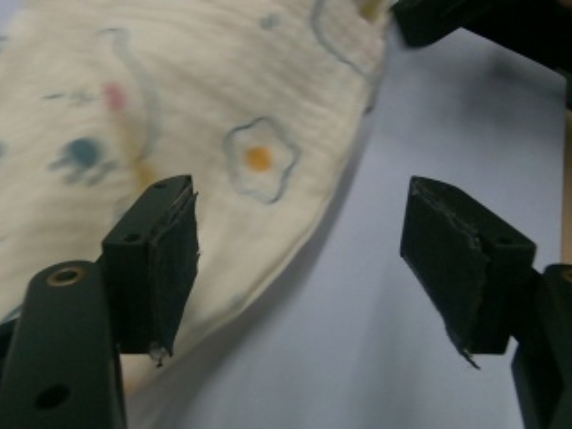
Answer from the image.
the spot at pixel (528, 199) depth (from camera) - 203 mm.
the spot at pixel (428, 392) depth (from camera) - 138 mm.
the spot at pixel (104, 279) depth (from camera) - 73 mm.
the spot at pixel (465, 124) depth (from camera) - 223 mm.
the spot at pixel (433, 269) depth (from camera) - 86 mm.
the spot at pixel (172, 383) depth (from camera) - 121 mm.
